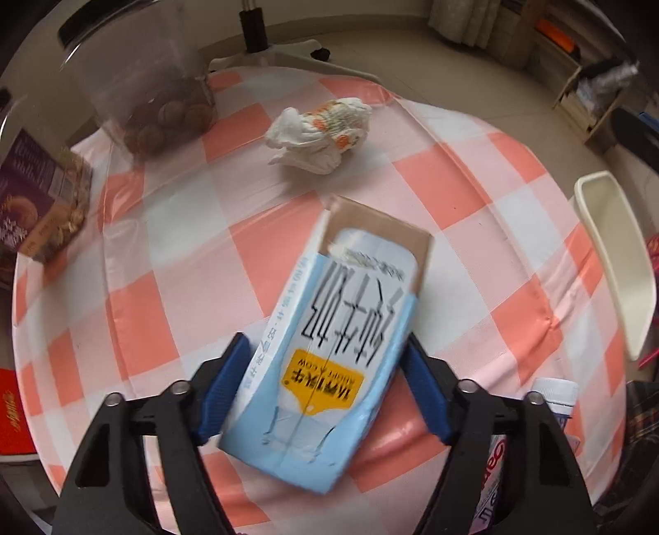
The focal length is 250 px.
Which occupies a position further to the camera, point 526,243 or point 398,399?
point 526,243

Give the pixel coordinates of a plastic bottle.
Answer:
(552, 395)

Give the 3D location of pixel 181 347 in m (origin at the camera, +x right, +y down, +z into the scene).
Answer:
(-0.078, 0.041, 0.119)

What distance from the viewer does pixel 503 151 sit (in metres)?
0.160

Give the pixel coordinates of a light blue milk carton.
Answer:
(338, 354)

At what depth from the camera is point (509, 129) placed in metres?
0.538

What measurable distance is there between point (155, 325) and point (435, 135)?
0.739ft

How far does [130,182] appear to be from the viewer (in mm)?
153

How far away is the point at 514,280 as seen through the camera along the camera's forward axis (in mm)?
126

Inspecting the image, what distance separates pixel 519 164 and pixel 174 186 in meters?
0.278

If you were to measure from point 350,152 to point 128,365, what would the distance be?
0.197 metres

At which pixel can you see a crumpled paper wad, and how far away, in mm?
[321,132], 122 mm

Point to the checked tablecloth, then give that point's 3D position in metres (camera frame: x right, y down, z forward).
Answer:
[165,288], at (-0.093, 0.009, 0.128)

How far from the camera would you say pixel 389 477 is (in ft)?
0.320

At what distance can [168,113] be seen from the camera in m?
0.142

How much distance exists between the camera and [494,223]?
13.7cm

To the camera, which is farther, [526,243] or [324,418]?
[526,243]

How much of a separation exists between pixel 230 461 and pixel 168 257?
0.403 feet

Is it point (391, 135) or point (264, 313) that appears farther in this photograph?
point (391, 135)

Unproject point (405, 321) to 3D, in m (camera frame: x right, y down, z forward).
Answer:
(0.030, 0.018, 0.090)

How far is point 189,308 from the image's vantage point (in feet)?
0.411
